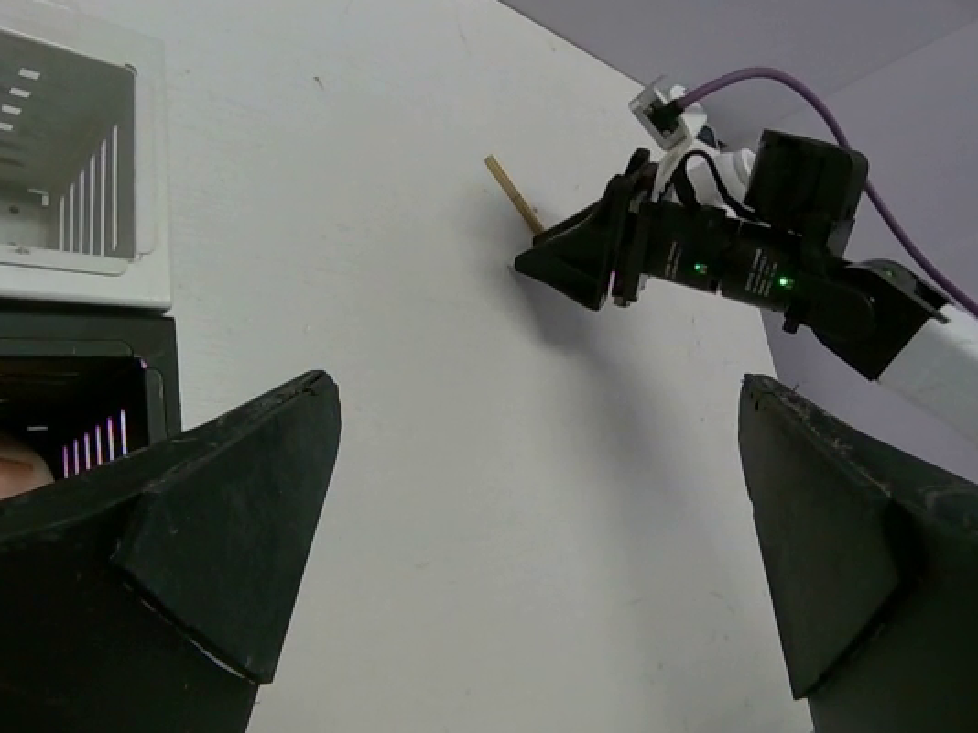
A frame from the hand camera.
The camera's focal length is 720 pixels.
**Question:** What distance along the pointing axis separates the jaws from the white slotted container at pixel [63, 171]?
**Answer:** 14.8 centimetres

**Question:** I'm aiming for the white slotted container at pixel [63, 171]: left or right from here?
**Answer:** Left

